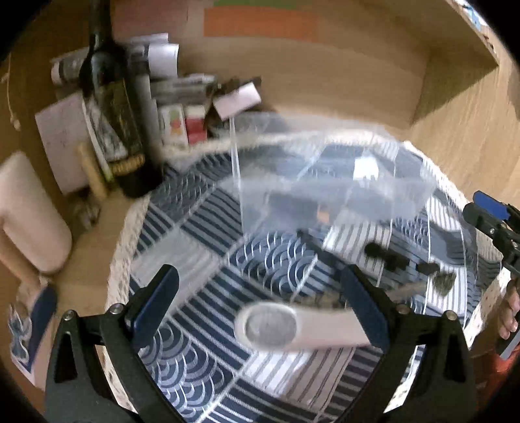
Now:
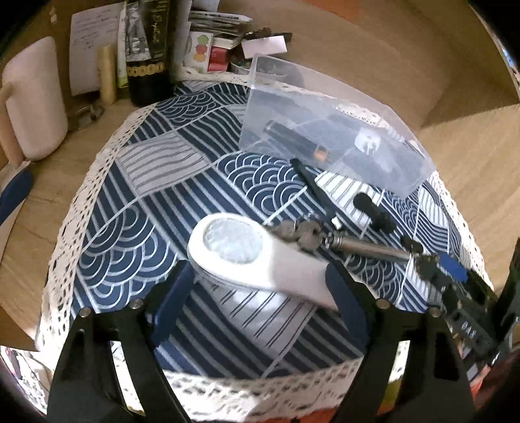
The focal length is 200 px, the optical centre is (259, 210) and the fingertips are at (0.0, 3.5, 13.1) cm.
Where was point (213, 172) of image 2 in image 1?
[226, 269]
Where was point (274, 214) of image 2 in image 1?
[293, 296]
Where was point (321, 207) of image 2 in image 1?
[336, 270]
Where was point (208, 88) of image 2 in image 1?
[195, 163]
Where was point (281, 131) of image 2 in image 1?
[280, 200]
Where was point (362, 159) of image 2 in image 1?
[364, 195]
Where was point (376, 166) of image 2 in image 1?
[379, 197]
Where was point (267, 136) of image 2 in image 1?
[267, 208]
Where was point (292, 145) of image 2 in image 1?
[293, 213]
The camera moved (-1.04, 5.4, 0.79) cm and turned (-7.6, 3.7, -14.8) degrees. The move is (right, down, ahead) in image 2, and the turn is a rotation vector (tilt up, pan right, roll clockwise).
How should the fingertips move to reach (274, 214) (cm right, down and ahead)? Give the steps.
Match in image 1: (293, 296)
Lens distortion: too large to triangulate
Depth by eye ~ 16.6 cm
Right of the camera = (x - centre x) * depth / focal length = (274 - 259) * 16.6 / 200 = 1.2 cm
Down from the camera = (y - centre y) * depth / focal length = (214 - 210) * 16.6 / 200 = 0.3 cm
From the fingertips = (right, down, depth) - fingertips = (1.2, 0.3, 16.6) - (0.0, 3.5, 13.1) = (1.2, -3.2, 3.5) cm
Between the fingers? no
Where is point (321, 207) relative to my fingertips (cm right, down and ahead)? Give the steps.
Match in image 1: (336, 270)
Lens distortion: too large to triangulate
Depth by eye ~ 18.4 cm
Right of the camera ~ 5.9 cm
Down from the camera ~ -0.3 cm
From the fingertips = (right, down, depth) - fingertips = (5.9, -0.3, 18.4) - (0.0, 3.5, 13.1) = (5.9, -3.8, 5.3) cm
Between the fingers? no
